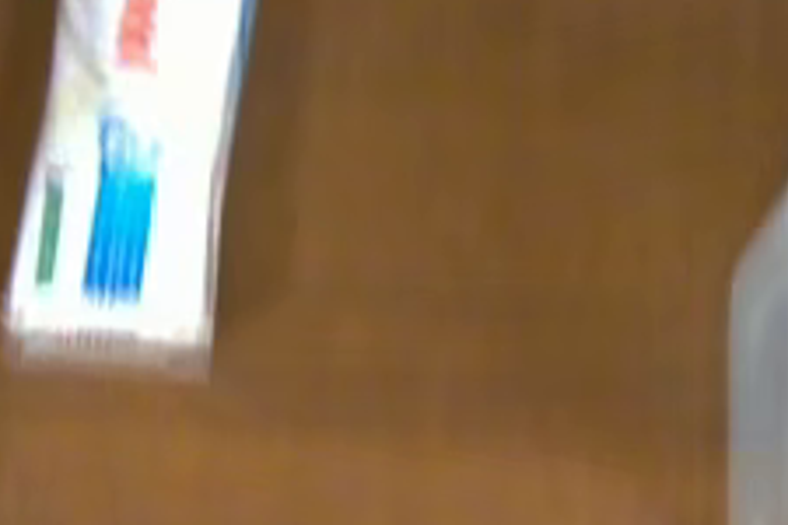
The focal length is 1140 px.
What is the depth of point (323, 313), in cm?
32.4
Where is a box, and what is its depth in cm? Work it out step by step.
Pixel: (131, 117)
Opposite edges: (47, 117), (227, 139)
Size in the image = √((227 − 47)² + (139 − 117)²) = 181 px
Physical size ≈ 4.6 cm
Distance from the camera = focal length × physical size / size in the image = 1140 × 4.6 / 181 = 29.0 cm
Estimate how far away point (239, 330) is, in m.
0.32
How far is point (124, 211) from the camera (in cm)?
28.8
